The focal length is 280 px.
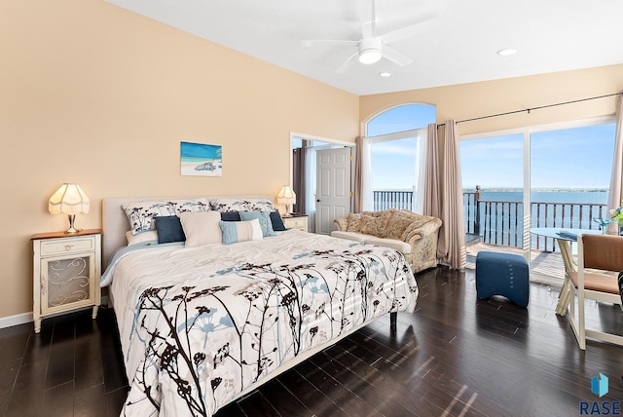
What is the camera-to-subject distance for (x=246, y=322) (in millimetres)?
1535

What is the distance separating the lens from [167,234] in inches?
112

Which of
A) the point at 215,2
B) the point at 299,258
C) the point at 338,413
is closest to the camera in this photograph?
the point at 338,413

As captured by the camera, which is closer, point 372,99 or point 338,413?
point 338,413

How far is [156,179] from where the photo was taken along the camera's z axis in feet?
11.0

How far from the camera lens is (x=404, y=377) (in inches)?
75.5

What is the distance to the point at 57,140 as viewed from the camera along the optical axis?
9.07ft

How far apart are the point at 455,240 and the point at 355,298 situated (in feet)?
9.78

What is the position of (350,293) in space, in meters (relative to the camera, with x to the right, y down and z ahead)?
(0.30, 0.64, 2.15)

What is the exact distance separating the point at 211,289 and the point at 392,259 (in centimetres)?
161

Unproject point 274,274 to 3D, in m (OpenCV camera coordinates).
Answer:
(-0.25, 0.43, 1.87)

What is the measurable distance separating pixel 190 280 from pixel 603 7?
4.01 meters

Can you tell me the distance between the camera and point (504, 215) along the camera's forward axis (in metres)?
4.66

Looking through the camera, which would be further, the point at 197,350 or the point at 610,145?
the point at 610,145

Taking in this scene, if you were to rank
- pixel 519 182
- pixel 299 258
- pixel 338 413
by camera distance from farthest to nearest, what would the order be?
pixel 519 182 > pixel 299 258 > pixel 338 413

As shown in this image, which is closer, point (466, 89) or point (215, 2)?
point (215, 2)

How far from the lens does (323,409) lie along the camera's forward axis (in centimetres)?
165

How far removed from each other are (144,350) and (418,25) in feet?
10.3

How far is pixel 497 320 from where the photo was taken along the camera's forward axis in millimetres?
2750

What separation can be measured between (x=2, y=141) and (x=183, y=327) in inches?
106

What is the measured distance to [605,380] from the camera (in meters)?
1.82

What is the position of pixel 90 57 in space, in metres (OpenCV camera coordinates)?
(-2.25, -1.53, 2.90)

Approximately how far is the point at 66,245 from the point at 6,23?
6.64ft
